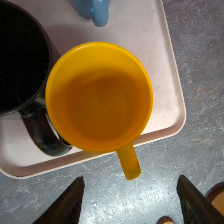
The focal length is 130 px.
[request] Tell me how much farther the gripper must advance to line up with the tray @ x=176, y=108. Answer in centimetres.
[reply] The along-axis distance from the fingertips to the tray @ x=176, y=108 works out to 13.4 cm.
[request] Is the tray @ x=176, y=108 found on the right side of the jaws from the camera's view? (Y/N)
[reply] Y
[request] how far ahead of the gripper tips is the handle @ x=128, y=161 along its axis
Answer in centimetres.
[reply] The approach depth from the fingertips to the handle @ x=128, y=161 is about 1.9 cm.
